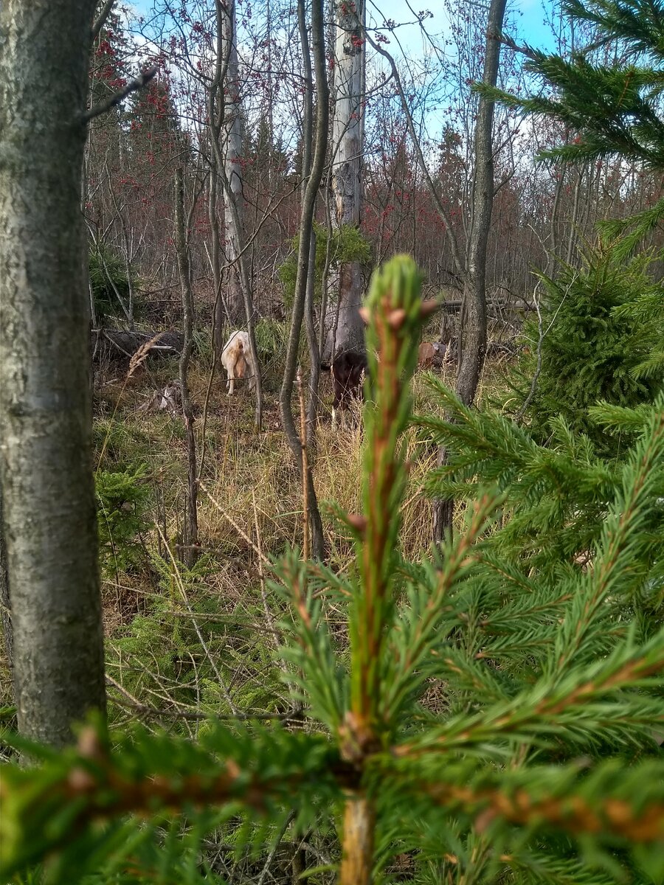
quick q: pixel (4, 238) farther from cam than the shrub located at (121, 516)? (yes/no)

no

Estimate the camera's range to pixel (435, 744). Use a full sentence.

Pixel (435, 744) appears at a camera distance of 1.20 meters.

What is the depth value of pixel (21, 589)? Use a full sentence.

The camera is separated from pixel (21, 589) by 1.82 meters.

